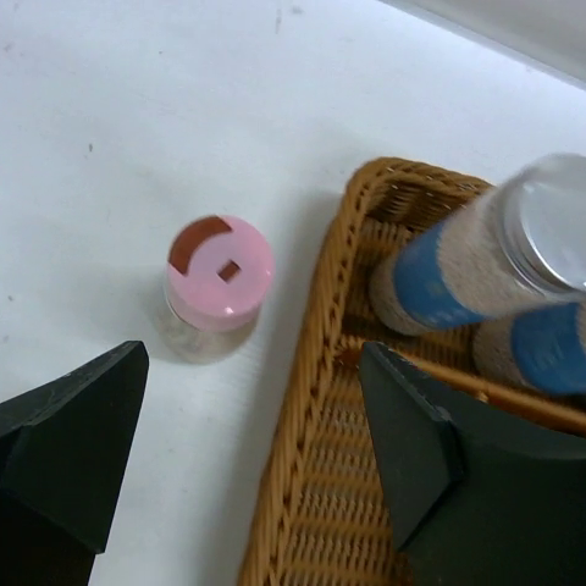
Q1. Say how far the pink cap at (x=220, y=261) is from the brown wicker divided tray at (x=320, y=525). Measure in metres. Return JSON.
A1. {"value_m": 0.177}

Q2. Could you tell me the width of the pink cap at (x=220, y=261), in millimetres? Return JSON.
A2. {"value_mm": 45}

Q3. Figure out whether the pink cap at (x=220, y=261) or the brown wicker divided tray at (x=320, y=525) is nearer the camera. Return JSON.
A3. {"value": "pink cap"}

